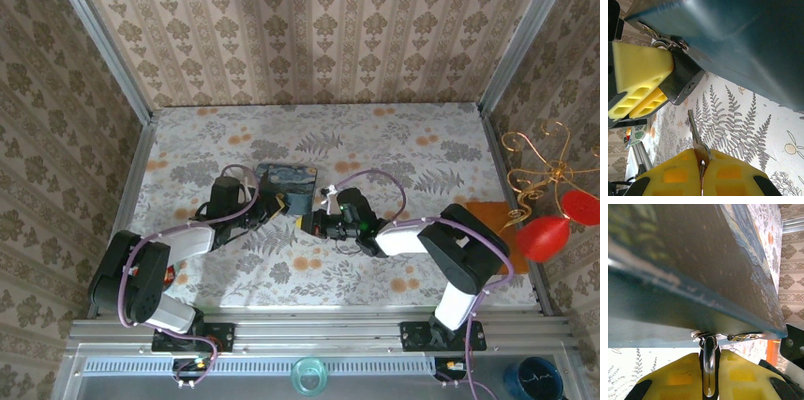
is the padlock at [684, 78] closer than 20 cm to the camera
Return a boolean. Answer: True
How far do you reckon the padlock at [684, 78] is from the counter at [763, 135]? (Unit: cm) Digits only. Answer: 9.0
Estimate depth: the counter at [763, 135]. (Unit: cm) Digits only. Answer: 14.4
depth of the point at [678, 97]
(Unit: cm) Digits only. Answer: 10.7
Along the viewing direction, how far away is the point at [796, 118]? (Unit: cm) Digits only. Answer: 12.3
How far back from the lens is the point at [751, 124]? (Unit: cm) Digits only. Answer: 15.6
